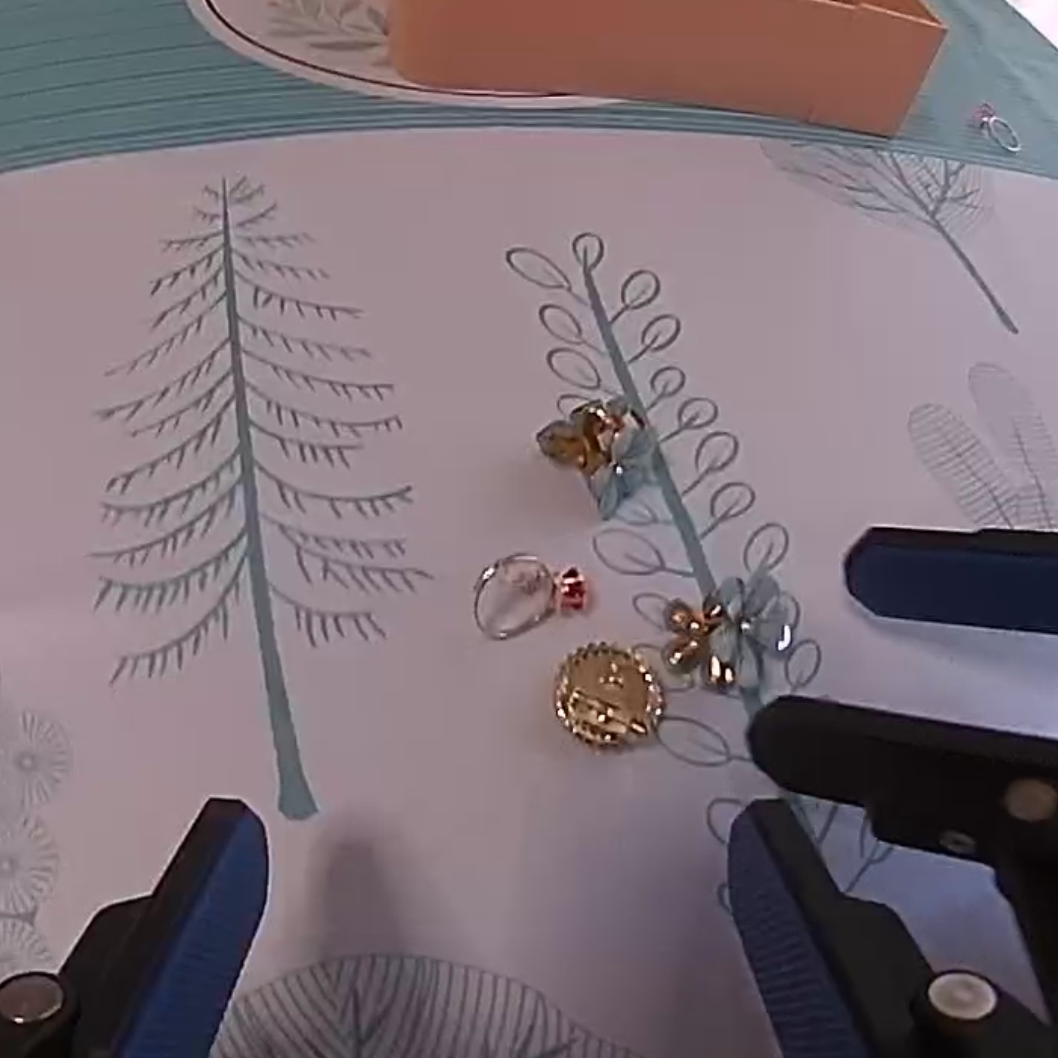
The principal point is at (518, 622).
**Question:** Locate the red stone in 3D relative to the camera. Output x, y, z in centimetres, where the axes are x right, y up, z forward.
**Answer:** (0.4, -0.6, 17.0)

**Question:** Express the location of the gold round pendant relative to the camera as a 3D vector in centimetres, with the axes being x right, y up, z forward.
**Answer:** (1.8, -2.4, 15.8)

